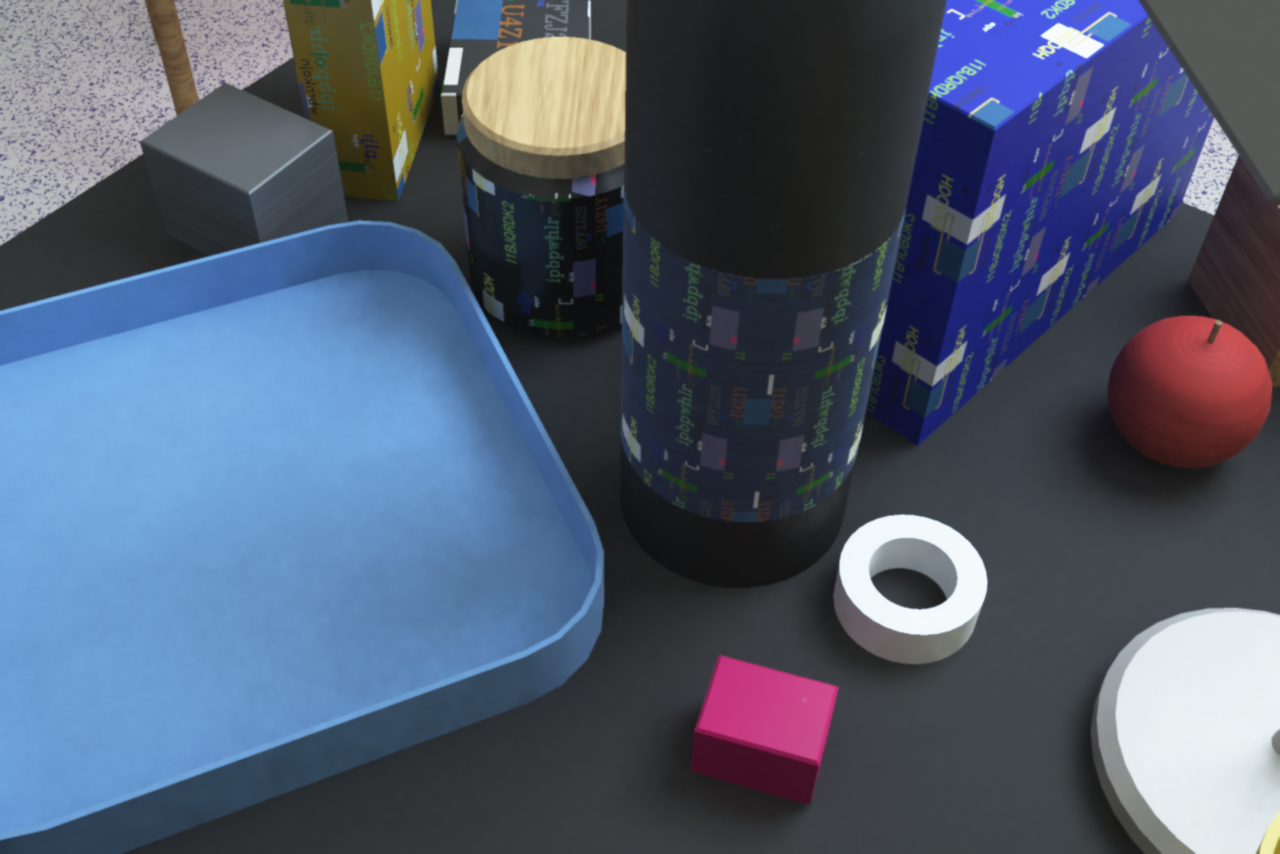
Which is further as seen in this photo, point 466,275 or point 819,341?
point 466,275

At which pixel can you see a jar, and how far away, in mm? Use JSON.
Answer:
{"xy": [546, 184], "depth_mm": 560}

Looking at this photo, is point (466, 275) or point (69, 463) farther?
point (466, 275)

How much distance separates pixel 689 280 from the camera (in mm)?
433

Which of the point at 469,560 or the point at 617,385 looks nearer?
the point at 469,560

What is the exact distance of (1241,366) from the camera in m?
0.546

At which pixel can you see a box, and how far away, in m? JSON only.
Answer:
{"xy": [1026, 189], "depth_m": 0.520}

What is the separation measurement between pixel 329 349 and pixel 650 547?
0.170 m

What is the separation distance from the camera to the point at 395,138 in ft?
2.180

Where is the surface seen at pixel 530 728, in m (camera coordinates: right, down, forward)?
(-0.038, 0.103, 0.499)

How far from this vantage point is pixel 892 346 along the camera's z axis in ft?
1.850

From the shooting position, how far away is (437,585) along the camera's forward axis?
21.03 inches

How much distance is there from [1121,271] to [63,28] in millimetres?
1740

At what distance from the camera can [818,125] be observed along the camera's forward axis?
0.383 metres

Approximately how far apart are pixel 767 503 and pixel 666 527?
0.043 metres

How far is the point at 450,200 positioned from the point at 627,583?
0.769 feet

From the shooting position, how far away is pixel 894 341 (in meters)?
0.561

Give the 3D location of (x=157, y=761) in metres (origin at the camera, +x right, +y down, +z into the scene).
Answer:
(-0.161, 0.111, 0.485)

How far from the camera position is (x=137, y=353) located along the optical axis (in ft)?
2.001
